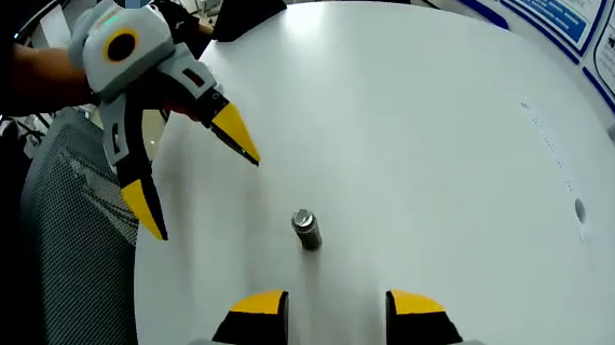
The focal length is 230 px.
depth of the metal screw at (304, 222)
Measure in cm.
13.5 cm
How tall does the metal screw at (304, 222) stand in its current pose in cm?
5.7 cm
